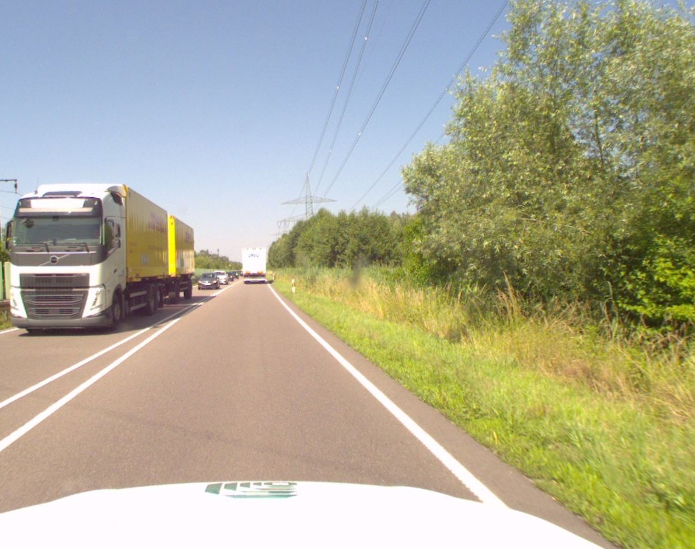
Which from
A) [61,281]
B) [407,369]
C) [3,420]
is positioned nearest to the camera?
[3,420]

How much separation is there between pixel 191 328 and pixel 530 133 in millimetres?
9562

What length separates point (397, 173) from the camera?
20231 millimetres

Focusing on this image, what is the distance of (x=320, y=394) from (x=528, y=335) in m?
3.71

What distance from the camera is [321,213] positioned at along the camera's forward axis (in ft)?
201

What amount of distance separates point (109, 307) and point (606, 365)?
37.0 feet

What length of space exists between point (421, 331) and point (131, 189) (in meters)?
9.42

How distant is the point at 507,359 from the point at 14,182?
3663 centimetres

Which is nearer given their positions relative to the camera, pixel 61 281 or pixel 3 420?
pixel 3 420

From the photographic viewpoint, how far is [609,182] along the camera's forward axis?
13.2 m

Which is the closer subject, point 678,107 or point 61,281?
point 678,107

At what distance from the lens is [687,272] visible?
909 centimetres

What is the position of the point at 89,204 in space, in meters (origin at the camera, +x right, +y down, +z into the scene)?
(-6.89, -1.84, 14.00)

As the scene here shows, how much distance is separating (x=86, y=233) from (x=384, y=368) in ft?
36.6

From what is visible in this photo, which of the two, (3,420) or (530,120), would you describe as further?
(530,120)

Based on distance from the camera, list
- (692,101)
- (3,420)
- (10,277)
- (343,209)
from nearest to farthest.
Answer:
(3,420) < (692,101) < (10,277) < (343,209)

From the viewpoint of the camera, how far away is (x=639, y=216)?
1027 cm

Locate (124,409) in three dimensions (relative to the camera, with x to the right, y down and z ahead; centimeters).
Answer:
(-251, 150, 597)

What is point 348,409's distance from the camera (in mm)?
6199

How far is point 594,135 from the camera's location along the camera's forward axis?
46.3 feet

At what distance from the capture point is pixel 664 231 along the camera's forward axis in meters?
10.1

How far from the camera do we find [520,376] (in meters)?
7.98

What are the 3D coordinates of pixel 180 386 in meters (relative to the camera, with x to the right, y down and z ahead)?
(-2.23, 1.46, 7.16)
